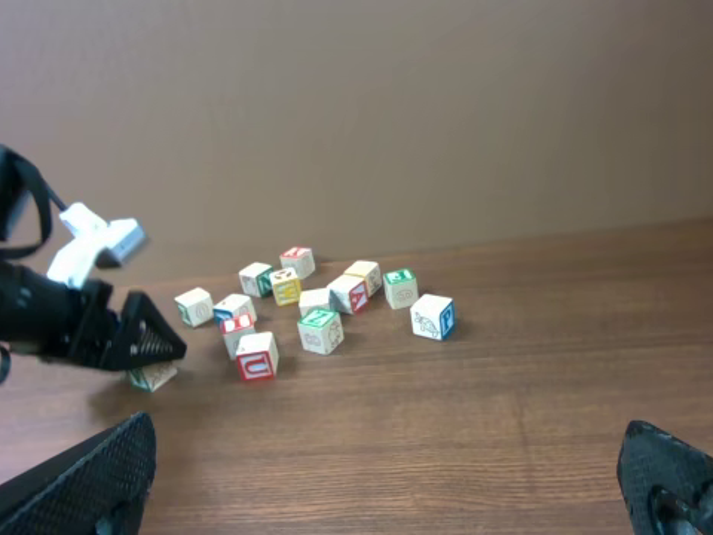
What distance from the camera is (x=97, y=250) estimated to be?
1.334 ft

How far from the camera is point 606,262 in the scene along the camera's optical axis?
0.524 metres

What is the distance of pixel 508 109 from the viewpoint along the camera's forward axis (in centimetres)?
55.2

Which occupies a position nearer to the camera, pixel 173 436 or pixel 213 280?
pixel 173 436

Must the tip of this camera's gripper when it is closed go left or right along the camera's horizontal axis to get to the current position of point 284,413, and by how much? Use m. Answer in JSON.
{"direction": "left", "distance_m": 0.063}

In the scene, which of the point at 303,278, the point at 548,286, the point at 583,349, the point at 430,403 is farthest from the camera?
the point at 303,278

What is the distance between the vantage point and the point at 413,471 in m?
0.316

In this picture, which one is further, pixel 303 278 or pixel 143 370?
pixel 303 278

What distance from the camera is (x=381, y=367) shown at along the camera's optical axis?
0.424 metres

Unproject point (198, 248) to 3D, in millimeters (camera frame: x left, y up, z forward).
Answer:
(213, 25, 669)

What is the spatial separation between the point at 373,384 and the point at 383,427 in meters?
0.052

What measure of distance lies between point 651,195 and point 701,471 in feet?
2.013

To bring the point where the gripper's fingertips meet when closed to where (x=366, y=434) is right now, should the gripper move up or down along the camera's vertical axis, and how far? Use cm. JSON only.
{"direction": "down", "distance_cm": 8.8}

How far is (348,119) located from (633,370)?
40.4 cm

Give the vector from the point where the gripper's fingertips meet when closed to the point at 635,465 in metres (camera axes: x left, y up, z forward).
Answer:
(-0.046, -0.003, -0.008)

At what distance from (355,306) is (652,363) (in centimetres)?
27.9

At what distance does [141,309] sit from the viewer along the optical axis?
400mm

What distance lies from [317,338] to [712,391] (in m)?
0.318

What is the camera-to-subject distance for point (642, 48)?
0.509 m

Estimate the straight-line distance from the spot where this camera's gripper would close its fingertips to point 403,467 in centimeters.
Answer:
24.9

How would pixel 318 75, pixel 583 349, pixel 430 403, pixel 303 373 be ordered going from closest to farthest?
pixel 430 403
pixel 583 349
pixel 303 373
pixel 318 75

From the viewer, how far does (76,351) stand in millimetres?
383

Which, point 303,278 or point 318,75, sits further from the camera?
point 303,278

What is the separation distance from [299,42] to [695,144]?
18.97 inches

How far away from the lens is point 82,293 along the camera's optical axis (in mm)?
401

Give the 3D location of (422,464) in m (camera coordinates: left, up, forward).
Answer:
(-0.045, -0.132, 0.320)

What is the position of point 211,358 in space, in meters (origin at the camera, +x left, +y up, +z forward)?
(0.141, -0.090, 0.483)
